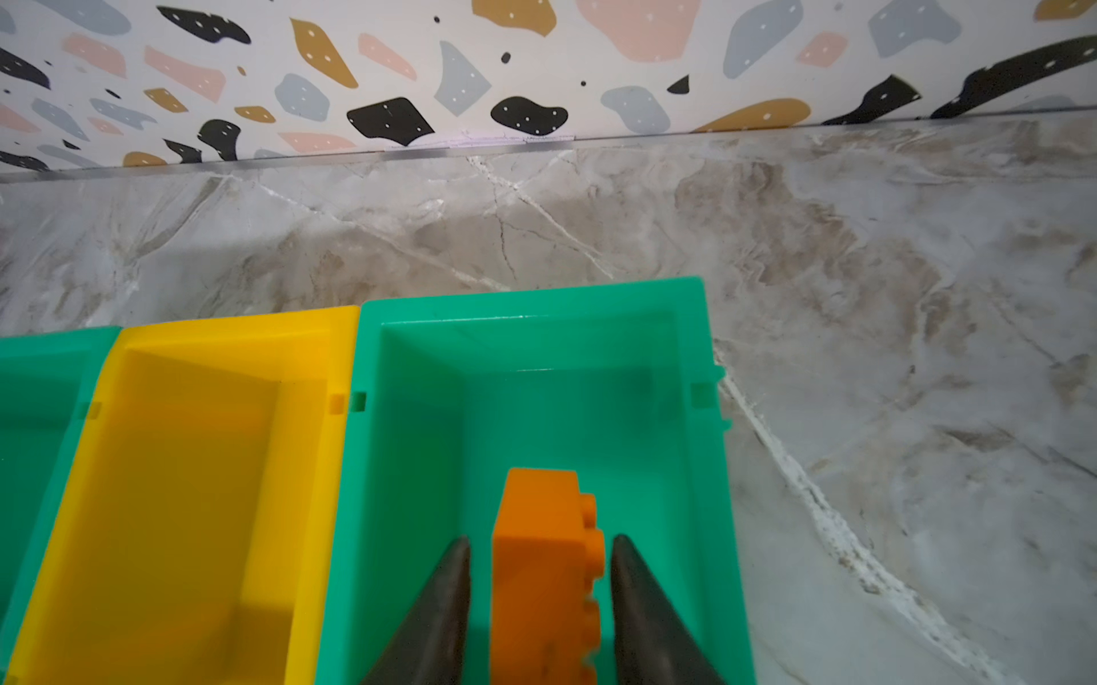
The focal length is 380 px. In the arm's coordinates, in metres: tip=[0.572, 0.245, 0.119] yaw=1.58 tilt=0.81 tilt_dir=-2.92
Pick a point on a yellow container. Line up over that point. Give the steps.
Yellow container: pixel (196, 474)
Going straight down, the gripper lands at: (542, 558)
Offset right in the image ≈ -0.189 m
Offset up in the image ≈ 0.018 m
Image right, in the arm's axes = (cos(yaw), sin(yaw)) = (cos(1.58), sin(1.58)) = (-0.009, 1.000)
Image up, in the arm's axes = (-sin(yaw), cos(yaw)) = (-1.000, -0.009)
Move = offset right × image right + offset up × image up = -0.189 × (-0.009, 1.000) + 0.018 × (-1.000, -0.009) = (-0.016, -0.189) m
Target = tip + move = (0.572, 0.245) + (-0.016, -0.189) = (0.556, 0.056) m
Distance to move = √((-0.016)² + (-0.189)²) = 0.190 m
Lined up to begin with (within 0.02 m)? 0.190 ≥ 0.02, so no
